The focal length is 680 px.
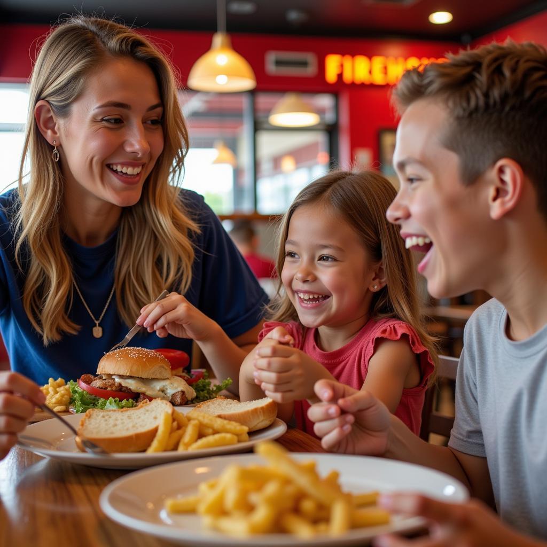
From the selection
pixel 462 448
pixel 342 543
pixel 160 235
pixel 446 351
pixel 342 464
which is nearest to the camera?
pixel 342 543

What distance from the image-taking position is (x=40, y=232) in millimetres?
2275

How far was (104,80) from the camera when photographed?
2207mm

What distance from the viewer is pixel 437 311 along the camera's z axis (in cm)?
533

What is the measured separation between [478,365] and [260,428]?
470 millimetres

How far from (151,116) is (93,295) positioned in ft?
2.12

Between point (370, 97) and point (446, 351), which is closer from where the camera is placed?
point (446, 351)

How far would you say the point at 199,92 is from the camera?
12.3m

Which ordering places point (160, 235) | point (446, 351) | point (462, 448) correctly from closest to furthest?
point (462, 448), point (160, 235), point (446, 351)

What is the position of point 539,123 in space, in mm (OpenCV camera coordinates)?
(456, -258, 1164)

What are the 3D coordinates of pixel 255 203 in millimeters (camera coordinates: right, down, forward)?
(-294, -1111, 10828)

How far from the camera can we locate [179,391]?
5.82ft

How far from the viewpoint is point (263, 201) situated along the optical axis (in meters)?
11.5

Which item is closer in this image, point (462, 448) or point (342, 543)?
point (342, 543)

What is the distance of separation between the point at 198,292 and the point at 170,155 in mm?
519

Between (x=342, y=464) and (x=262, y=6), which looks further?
(x=262, y=6)

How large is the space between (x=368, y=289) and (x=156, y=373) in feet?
2.13

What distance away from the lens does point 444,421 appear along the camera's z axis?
6.36ft

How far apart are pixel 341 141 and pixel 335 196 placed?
9.48 m

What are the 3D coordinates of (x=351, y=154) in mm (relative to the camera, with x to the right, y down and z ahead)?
(1256, -1921, 10977)

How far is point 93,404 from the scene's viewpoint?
1707 millimetres

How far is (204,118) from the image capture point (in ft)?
41.8

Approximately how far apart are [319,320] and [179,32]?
899cm
